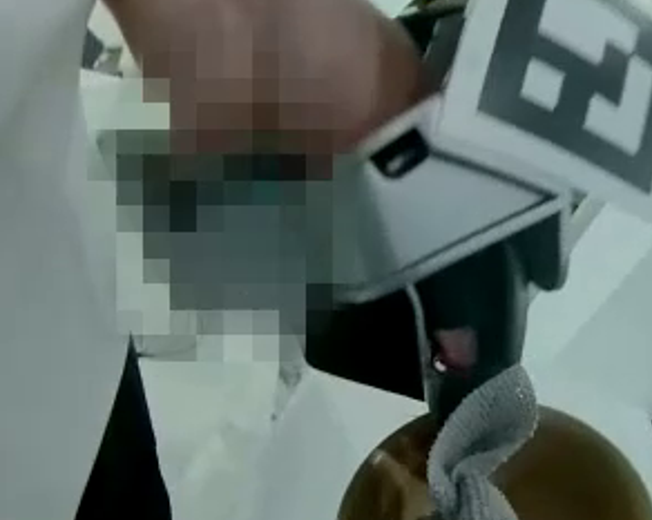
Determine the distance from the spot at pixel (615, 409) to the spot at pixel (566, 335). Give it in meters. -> 0.149 m.
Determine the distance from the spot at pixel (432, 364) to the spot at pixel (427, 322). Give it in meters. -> 0.016 m.
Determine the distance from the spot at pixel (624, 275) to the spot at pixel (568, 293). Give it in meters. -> 0.129 m.
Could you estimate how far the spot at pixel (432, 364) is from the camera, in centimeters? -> 11.1 cm.
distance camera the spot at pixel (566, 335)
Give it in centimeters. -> 37.4 cm.
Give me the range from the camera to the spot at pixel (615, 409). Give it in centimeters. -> 33.2 cm.
